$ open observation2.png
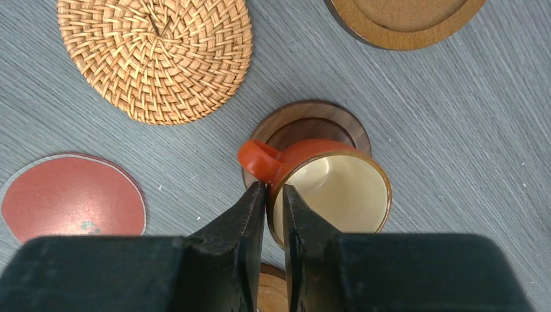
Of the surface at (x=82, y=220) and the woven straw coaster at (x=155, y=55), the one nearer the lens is the woven straw coaster at (x=155, y=55).
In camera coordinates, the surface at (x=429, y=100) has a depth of 193 mm.
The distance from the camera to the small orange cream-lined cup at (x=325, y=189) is 170 mm.
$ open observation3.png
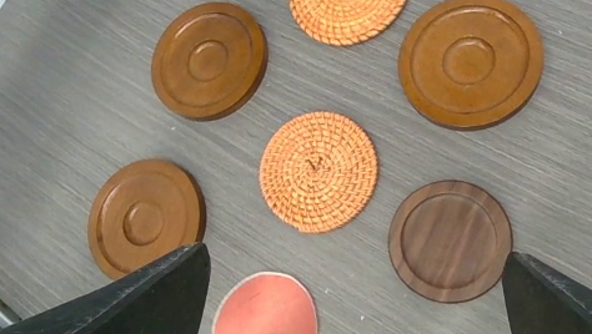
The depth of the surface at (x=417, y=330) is 378 mm.
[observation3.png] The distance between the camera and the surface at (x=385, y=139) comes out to 425 mm.
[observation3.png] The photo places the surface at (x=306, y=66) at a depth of 468 mm.
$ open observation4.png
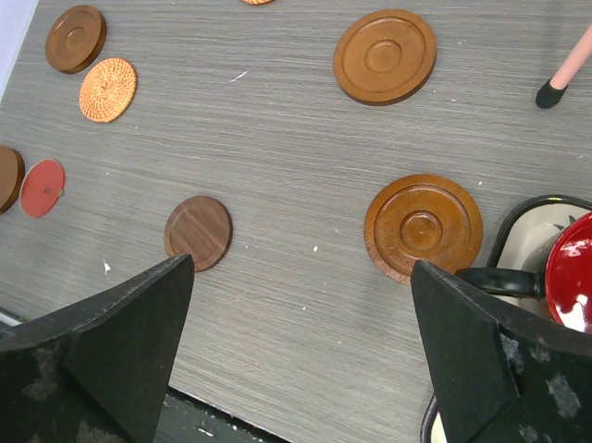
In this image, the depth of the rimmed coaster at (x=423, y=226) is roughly 380 mm.
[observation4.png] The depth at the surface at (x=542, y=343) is 68 mm.
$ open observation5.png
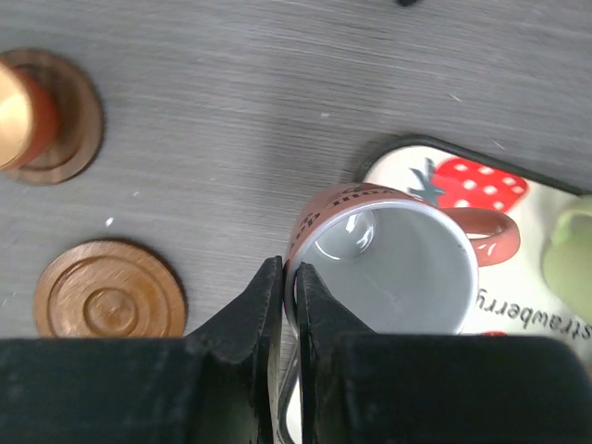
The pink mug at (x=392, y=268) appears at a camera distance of 179 mm.
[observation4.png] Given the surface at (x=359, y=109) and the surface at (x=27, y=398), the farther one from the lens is the surface at (x=359, y=109).
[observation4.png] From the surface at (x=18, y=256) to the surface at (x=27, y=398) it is 617 mm.
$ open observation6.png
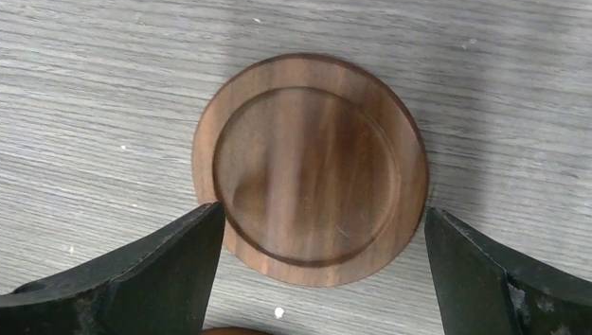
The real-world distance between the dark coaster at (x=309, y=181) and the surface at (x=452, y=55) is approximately 66 mm.
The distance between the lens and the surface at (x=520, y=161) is 137 mm.
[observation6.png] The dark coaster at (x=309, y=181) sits 151 mm from the camera.
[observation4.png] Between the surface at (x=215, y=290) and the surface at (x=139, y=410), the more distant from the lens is the surface at (x=215, y=290).
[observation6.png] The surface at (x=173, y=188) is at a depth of 176 mm.
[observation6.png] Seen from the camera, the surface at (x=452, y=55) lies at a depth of 133 mm.
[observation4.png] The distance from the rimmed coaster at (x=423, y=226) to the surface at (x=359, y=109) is 146 mm.
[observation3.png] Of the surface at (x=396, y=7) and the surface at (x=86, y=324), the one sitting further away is the surface at (x=396, y=7).
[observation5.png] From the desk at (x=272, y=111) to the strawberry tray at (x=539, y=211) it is 214 mm.
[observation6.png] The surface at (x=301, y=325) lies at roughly 179 mm from the camera.
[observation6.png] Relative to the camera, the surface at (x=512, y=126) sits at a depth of 134 mm.
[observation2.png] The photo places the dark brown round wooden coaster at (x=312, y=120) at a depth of 178 mm.
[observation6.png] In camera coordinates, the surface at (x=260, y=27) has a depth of 148 mm.
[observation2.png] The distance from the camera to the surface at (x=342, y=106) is 185 mm.
